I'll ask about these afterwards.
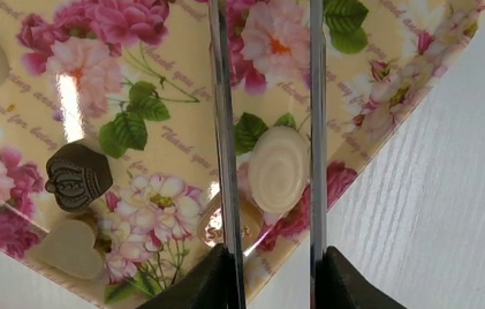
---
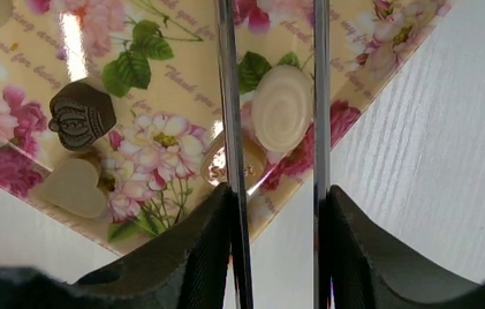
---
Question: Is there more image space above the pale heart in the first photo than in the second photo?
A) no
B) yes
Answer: B

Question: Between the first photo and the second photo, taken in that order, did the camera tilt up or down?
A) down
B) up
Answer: A

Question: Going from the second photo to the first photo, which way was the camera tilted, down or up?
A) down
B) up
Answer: B

